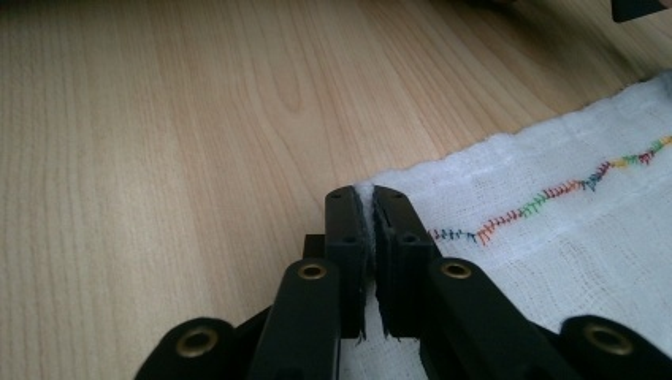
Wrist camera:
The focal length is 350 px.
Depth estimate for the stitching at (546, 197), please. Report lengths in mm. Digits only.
114

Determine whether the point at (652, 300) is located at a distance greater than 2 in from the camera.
yes

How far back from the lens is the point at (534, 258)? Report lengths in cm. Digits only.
10

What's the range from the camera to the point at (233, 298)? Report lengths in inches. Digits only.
4

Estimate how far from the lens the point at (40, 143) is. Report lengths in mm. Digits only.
108

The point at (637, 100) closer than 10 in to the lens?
yes

